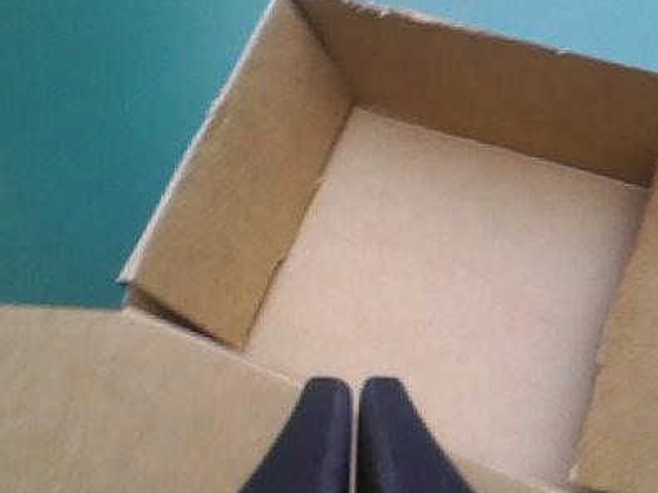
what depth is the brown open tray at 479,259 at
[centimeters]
About 46.5 cm
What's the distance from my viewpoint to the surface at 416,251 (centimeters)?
About 47.3 cm
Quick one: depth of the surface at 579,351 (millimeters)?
About 435 mm
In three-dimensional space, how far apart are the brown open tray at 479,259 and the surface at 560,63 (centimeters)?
About 12.3 cm
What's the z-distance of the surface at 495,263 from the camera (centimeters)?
About 46.2 cm
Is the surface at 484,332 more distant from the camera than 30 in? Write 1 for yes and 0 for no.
0
